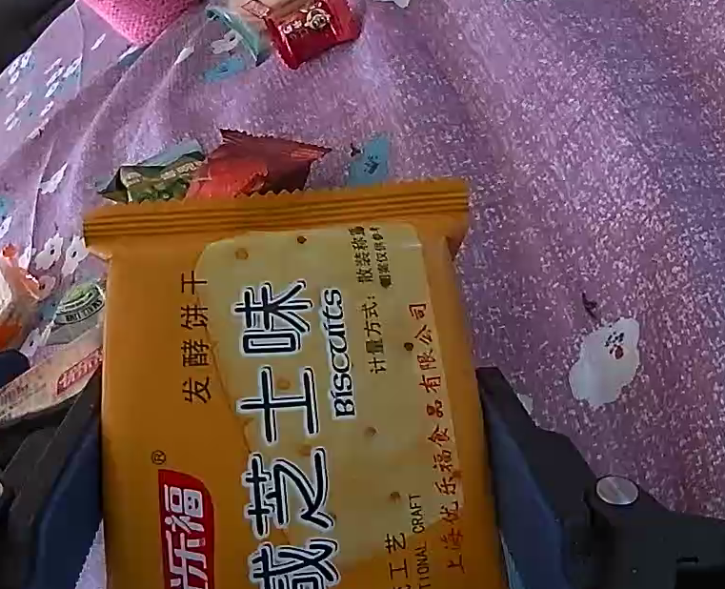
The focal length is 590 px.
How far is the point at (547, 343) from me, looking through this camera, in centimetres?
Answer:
That's 13.8 centimetres.
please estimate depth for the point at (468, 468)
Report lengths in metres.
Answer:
About 0.096 metres from the camera.
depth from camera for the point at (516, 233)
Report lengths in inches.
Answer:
6.1 inches or so.
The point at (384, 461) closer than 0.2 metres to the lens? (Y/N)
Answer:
Y
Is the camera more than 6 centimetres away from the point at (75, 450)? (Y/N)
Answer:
Y
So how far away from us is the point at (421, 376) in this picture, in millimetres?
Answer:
Somewhere near 101 millimetres.
